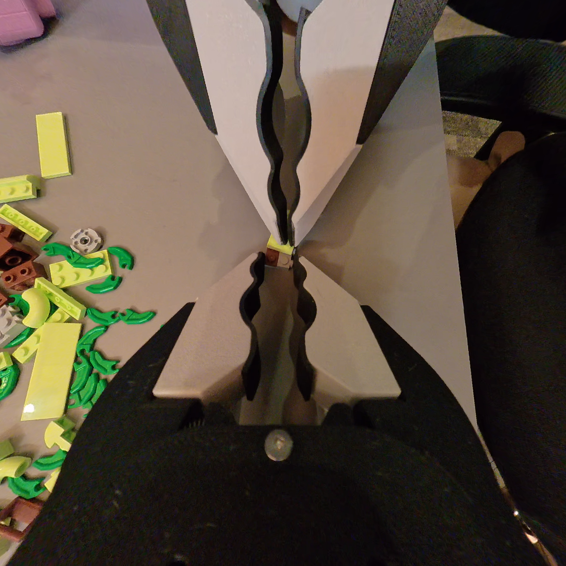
pixel 201,489 camera range = 0.044 meters
est. distance pixel 358,365 to pixel 11,220 = 0.207 meters
nearer of pixel 358,365 and pixel 136,233 = Pixel 358,365
